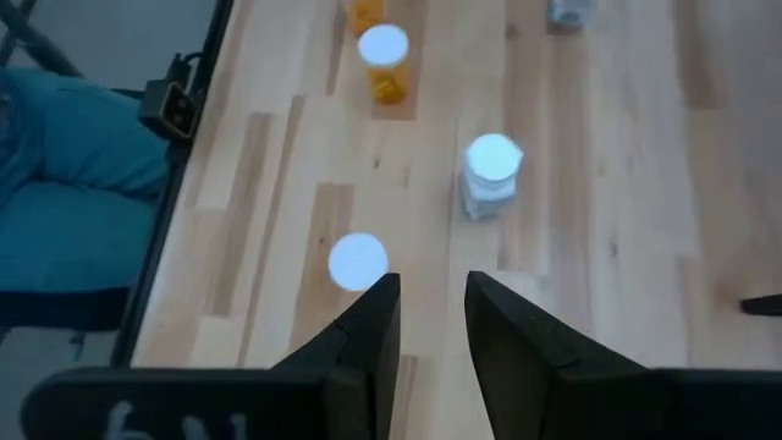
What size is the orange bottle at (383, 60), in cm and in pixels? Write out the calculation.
Real span ~ 7.5 cm
Endpoints: (383, 25), (383, 103)
Apparent span = 103 - 25 = 78 px
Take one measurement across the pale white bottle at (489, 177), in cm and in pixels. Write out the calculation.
Real span ~ 4.0 cm
Endpoints: (463, 172), (514, 183)
Apparent span = sqrt((514 - 463)**2 + (183 - 172)**2) = 52 px
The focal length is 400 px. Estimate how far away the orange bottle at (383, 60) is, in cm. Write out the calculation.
Distance from the camera = focal length * real span / apparent span = 400 * 7.5 / 78 = 38.5 cm
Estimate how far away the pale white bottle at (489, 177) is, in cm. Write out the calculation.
Distance from the camera = focal length * real span / apparent span = 400 * 4.0 / 52 = 30.8 cm
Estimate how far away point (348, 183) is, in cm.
39.4
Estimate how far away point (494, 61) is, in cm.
42.4
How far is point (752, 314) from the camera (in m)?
0.328
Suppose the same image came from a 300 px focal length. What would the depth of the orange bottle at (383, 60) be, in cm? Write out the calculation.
Distance from the camera = focal length * real span / apparent span = 300 * 7.5 / 78 = 28.8 cm
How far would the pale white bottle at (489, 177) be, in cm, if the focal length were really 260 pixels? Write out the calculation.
Distance from the camera = focal length * real span / apparent span = 260 * 4.0 / 52 = 20.0 cm
